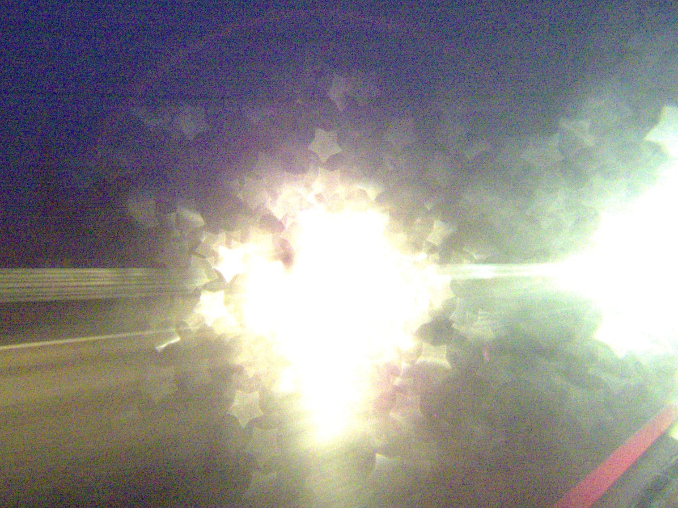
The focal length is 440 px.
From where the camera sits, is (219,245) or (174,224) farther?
(219,245)

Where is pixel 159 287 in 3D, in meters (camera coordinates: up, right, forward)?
(-0.86, -4.85, 11.72)

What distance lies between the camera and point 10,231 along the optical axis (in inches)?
486

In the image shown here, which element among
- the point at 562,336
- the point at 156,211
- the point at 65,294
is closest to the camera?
the point at 562,336

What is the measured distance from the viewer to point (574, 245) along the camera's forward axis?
42825mm

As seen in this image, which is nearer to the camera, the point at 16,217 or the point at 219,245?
the point at 16,217

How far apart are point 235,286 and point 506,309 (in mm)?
7789

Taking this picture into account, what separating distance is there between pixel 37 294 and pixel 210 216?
8.03 meters

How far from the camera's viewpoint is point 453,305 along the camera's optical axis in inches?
521

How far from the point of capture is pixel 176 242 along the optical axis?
1721cm

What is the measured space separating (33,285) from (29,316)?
2.19ft

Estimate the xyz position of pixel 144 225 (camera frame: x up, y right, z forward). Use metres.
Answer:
(0.99, -7.00, 15.57)

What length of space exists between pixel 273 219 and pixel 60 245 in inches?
304

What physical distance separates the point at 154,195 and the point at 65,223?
3.79 m

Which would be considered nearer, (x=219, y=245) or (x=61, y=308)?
(x=61, y=308)

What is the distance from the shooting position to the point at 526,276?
1027 inches

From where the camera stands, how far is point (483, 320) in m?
10.4

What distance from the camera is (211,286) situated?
12902 millimetres

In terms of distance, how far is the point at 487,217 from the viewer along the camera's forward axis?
3209 centimetres

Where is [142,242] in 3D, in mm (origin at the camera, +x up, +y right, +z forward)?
(377, -6877, 15133)

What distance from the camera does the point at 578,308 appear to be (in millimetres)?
12639

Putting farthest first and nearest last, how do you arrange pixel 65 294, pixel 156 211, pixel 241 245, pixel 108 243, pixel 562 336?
pixel 241 245 > pixel 156 211 > pixel 108 243 > pixel 65 294 > pixel 562 336

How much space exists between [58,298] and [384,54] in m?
11.3
